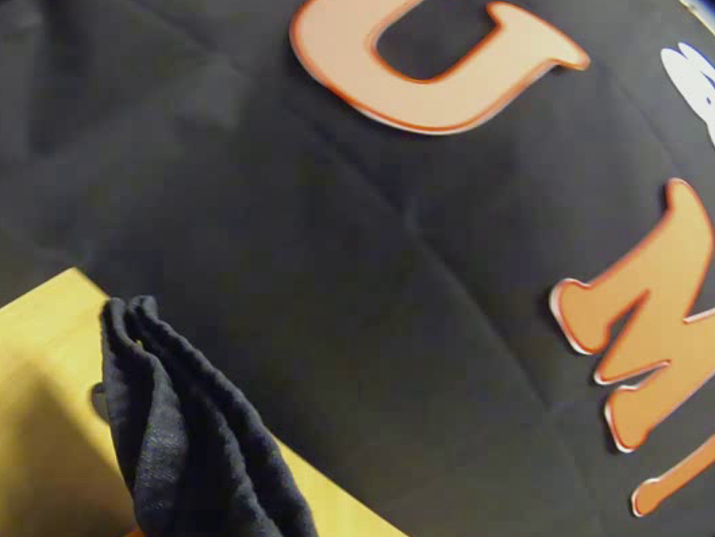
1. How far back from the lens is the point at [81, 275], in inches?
20.1 in
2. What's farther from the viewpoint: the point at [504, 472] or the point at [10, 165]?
The point at [504, 472]
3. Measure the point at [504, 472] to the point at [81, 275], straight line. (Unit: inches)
27.4 in
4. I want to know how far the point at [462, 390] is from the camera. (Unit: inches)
21.0 in
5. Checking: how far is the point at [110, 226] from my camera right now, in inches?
19.7 in
